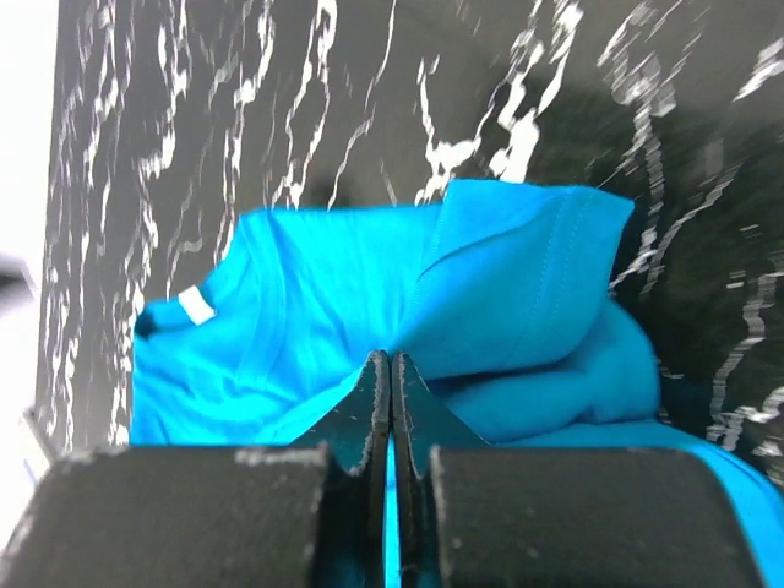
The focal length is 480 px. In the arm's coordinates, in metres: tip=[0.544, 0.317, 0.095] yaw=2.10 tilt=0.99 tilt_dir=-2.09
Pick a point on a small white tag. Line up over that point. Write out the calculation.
Small white tag: at (194, 305)
Going straight down, the gripper lands at: (504, 333)
Gap right in the image ≈ -0.245 m
Gap up in the image ≈ 0.003 m
Image right, in the arm's axes = (cos(yaw), sin(yaw)) = (cos(2.10), sin(2.10)) = (-0.505, 0.863)
Image up, in the arm's axes = (-sin(yaw), cos(yaw)) = (-0.863, -0.505)
Move = gap right · image right + gap up · image up = -0.245 · (-0.505, 0.863) + 0.003 · (-0.863, -0.505) = (0.121, -0.213) m
Goal = tip + move = (0.544, 0.317) + (0.121, -0.213) = (0.665, 0.104) m
Distance to move = √(0.121² + (-0.213)²) = 0.245 m
Lined up to begin with (within 0.02 m)? 0.245 ≥ 0.02, so no
